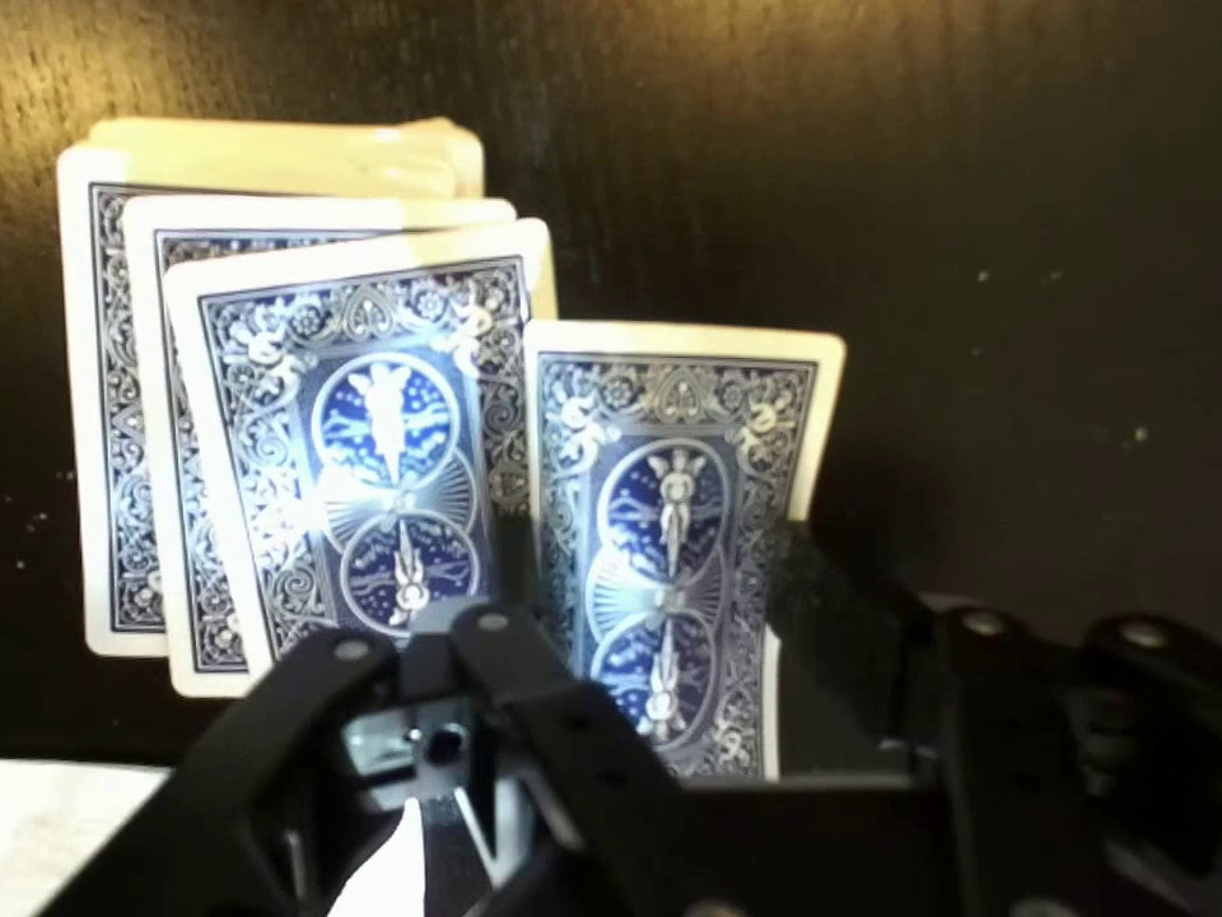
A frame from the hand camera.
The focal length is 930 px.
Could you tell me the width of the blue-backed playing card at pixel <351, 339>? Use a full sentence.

The width across the blue-backed playing card at pixel <351, 339> works out to 2.3 in.

